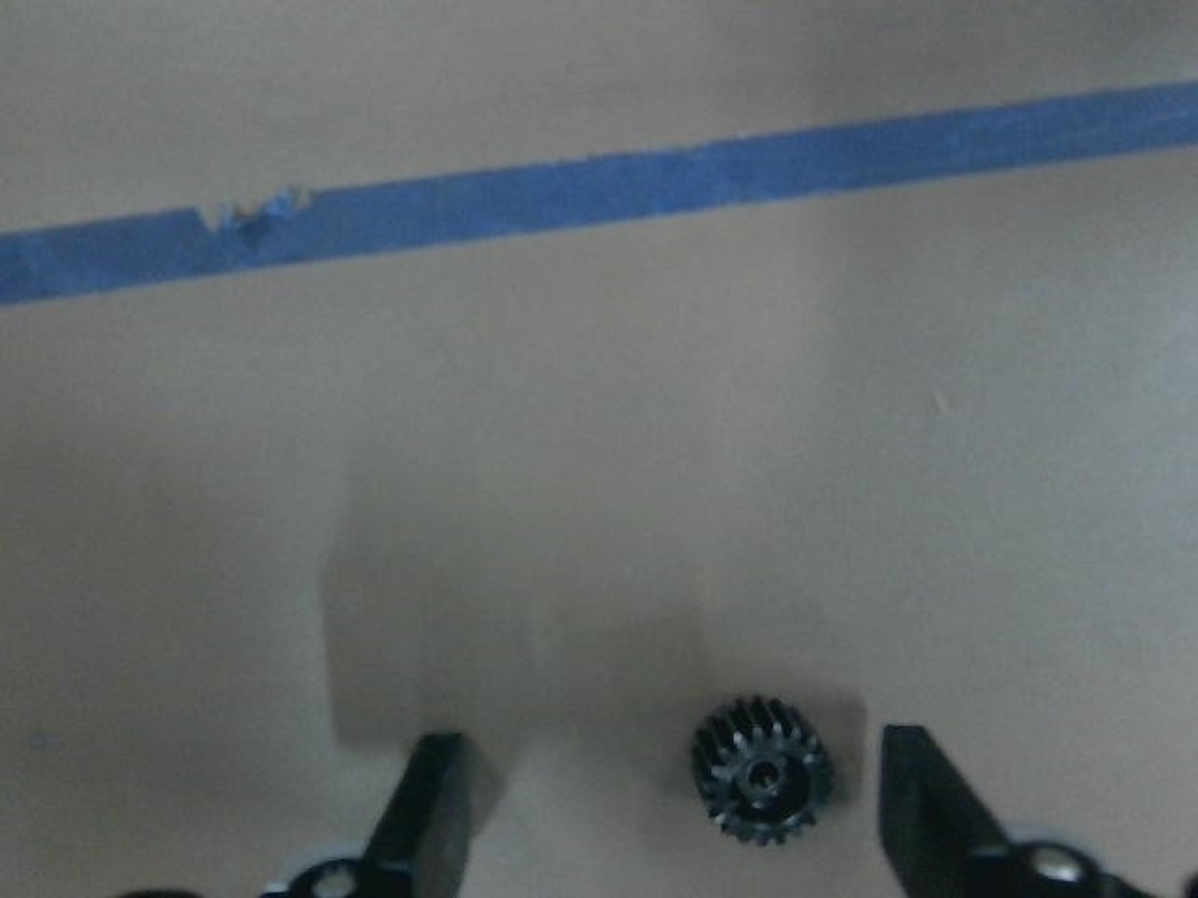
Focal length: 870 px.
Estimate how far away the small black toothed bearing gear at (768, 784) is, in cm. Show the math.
Physical span: about 2.4 cm
Edge pixels: (729, 706), (792, 833)
Span in the image = sqrt((792 - 729)^2 + (833 - 706)^2) = 142 px
Distance from the camera = focal length * physical span / span in the image = 870 * 2.4 / 142 = 14.7 cm
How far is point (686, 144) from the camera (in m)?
0.133
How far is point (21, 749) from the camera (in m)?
0.140
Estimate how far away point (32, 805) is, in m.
0.142
